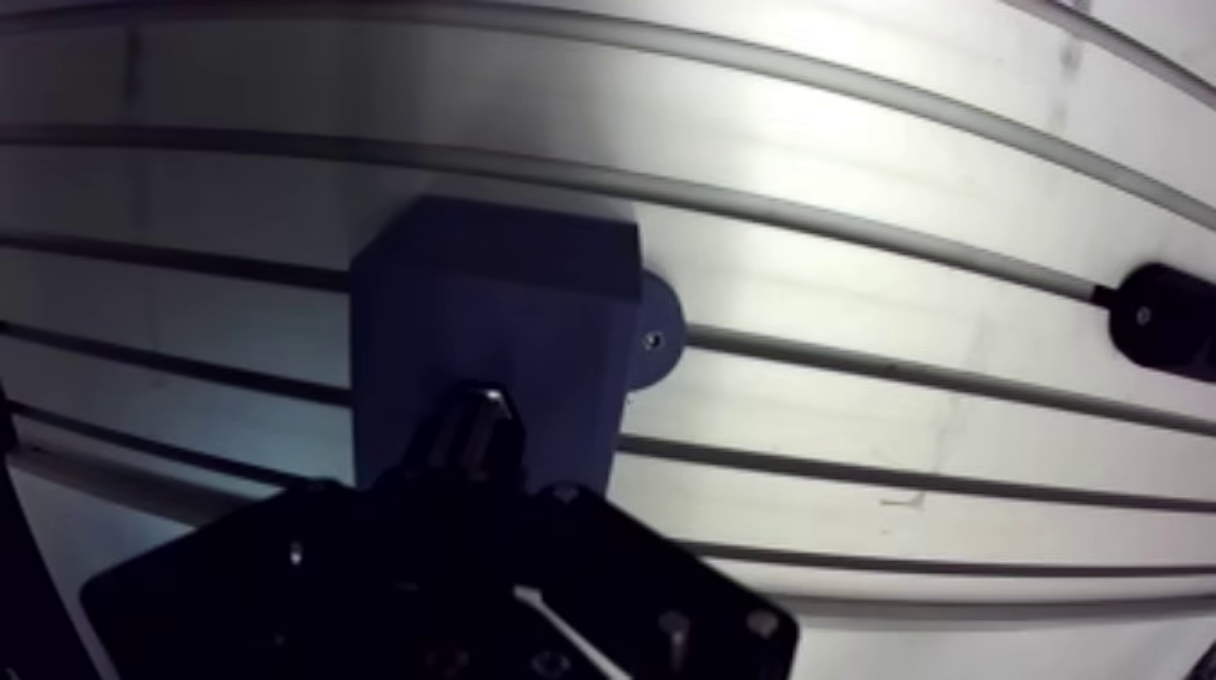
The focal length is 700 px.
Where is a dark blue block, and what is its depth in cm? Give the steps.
Location: (496, 286)
Edge pixels: (352, 341), (634, 345)
Size in pixels = sqrt((634 - 352)^2 + (345 - 341)^2) = 282 px
Real size: about 7.4 cm
Distance from the camera = focal length * real size / size in pixels = 700 * 7.4 / 282 = 18.4 cm
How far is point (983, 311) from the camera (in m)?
0.239
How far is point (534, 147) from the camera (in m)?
0.218
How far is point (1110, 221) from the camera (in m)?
0.218
